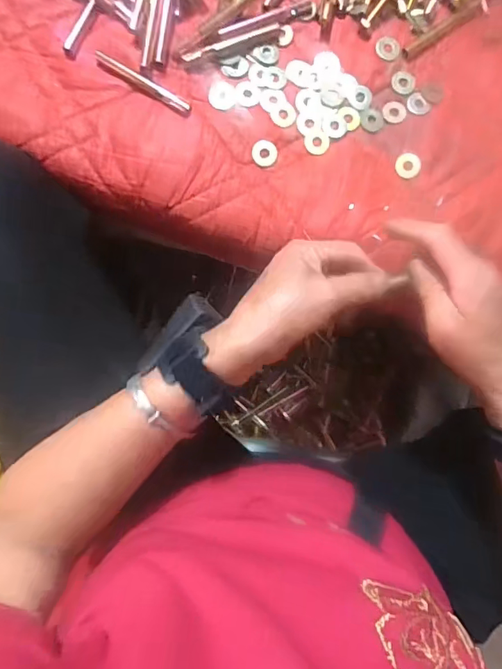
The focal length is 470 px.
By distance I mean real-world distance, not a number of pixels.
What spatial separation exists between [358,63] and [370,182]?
0.370 feet

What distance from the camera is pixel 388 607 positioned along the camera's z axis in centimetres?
26.4

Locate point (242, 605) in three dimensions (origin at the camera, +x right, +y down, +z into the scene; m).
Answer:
(-0.003, 0.141, 0.246)

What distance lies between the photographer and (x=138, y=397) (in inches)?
12.39

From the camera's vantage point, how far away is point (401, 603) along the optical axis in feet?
0.883

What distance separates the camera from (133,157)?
400mm

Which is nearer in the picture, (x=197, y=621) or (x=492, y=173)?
(x=197, y=621)

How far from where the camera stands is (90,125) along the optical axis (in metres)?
0.405

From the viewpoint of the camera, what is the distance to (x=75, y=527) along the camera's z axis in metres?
0.304

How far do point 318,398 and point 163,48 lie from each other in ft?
1.640

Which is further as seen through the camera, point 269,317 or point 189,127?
point 189,127

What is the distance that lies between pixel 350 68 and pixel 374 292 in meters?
0.228

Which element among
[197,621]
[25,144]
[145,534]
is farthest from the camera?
[25,144]

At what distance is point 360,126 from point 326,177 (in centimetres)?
5.9

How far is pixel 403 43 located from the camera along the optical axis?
42.0 cm

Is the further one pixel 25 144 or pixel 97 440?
pixel 25 144

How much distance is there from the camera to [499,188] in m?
0.404

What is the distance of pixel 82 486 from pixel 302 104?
1.154 feet

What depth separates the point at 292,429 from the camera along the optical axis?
72.7 cm

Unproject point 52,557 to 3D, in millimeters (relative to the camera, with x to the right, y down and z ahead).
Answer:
(-117, 133, 293)

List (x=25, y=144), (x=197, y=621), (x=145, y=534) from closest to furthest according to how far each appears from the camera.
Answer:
(x=197, y=621) < (x=145, y=534) < (x=25, y=144)

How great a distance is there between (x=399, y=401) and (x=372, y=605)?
550mm

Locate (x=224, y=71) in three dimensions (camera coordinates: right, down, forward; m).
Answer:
(-0.021, -0.233, 0.414)
